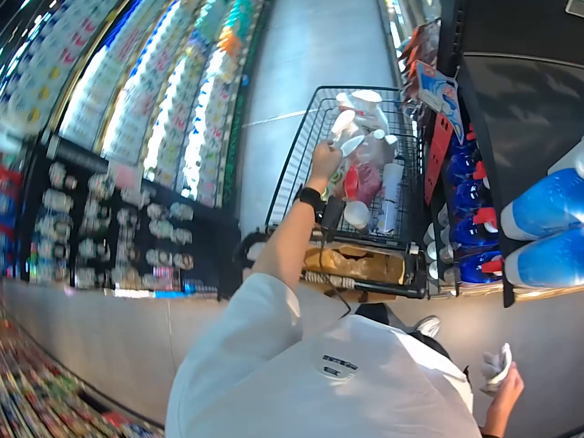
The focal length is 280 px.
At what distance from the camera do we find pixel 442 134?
1.916ft

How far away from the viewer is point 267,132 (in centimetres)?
197.5

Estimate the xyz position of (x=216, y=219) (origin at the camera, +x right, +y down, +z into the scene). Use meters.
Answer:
(-0.471, -0.002, 1.699)

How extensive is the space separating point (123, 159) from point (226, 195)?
791mm

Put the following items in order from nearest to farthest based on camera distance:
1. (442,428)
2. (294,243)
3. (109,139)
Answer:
(442,428) < (294,243) < (109,139)

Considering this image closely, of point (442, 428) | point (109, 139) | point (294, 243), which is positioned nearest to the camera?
point (442, 428)

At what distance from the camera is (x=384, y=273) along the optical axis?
0.900 meters

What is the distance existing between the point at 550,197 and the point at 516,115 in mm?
209

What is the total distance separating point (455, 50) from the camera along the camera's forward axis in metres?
0.359

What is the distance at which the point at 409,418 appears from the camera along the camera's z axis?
0.200 metres

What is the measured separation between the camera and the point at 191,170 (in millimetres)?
1553

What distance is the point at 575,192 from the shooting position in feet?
0.454

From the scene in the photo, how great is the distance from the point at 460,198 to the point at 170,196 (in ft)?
4.419

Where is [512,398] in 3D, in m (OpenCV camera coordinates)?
(0.415, 0.367, 0.344)

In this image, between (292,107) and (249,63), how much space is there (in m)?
0.677

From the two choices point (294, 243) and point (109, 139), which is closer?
point (294, 243)

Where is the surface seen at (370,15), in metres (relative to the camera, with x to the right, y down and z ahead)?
(0.511, -1.606, 1.721)

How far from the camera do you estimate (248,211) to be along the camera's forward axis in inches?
72.07

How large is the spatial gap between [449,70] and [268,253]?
458 millimetres

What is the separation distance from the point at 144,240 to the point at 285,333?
1010 millimetres

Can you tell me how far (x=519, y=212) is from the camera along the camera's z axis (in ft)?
0.715
